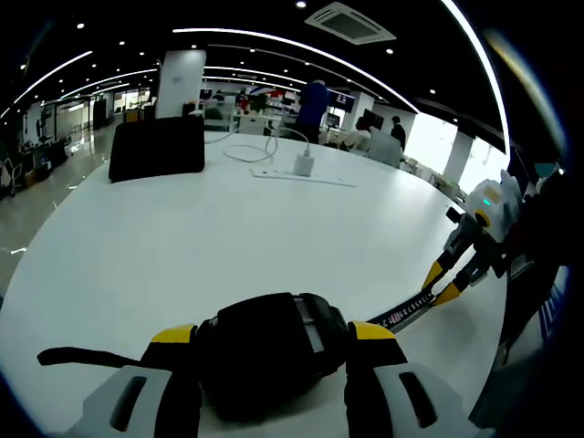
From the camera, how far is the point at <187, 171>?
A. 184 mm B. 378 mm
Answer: B
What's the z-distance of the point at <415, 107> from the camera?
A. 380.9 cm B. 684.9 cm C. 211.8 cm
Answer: A
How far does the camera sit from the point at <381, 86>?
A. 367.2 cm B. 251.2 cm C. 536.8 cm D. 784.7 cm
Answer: A
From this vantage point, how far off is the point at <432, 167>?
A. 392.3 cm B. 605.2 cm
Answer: A
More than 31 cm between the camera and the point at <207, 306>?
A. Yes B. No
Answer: B
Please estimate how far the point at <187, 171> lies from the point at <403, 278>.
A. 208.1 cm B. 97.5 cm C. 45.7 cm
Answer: C
